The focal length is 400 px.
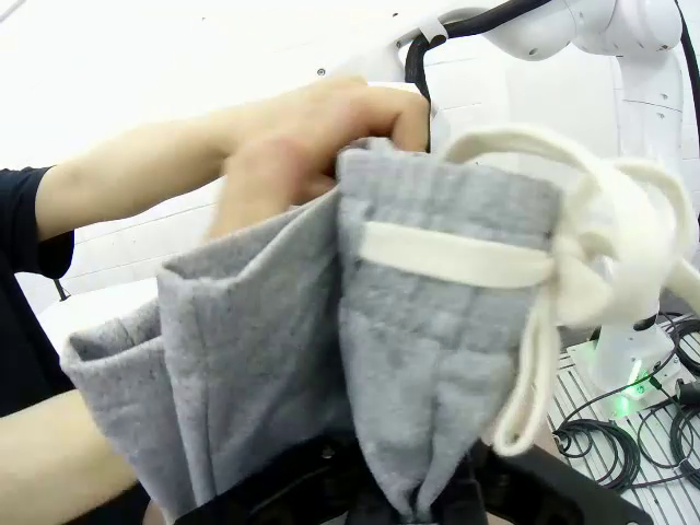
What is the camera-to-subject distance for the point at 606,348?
59.7 cm

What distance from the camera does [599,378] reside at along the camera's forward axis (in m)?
0.622

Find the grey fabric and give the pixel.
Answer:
(427, 362)

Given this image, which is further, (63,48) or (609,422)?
(63,48)

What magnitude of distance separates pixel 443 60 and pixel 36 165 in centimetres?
208.7

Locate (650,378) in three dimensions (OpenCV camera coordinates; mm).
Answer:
(571, 211, 574)

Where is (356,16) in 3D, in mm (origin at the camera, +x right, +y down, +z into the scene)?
(27, -1015, 1379)

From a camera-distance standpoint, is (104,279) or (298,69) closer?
(298,69)

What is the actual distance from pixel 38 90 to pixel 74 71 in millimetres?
276

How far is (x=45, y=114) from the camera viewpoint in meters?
1.491

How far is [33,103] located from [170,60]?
88.0cm

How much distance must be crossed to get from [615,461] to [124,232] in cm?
203.8

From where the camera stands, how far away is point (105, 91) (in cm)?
146.8

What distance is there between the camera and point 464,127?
151.5 cm

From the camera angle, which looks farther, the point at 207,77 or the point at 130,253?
the point at 130,253

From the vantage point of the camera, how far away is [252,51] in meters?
1.428

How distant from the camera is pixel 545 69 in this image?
1.358m

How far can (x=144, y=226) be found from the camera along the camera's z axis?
1.709m
